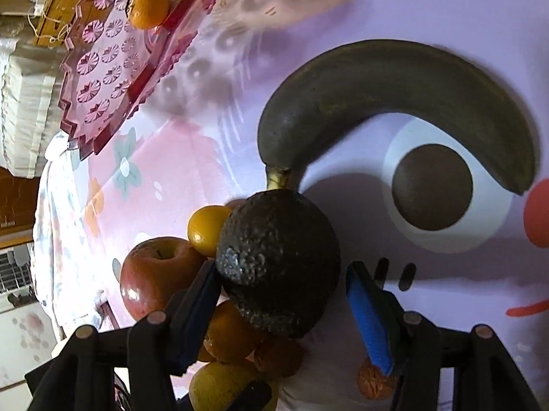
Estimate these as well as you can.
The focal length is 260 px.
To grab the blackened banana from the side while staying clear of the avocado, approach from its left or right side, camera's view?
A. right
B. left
A. right
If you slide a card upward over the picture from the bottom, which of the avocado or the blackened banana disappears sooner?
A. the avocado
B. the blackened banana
A. the avocado
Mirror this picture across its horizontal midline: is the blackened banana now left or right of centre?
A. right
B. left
A. right
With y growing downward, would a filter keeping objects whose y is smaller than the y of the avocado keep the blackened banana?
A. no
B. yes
B. yes
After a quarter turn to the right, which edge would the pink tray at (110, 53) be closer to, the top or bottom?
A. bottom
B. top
B. top
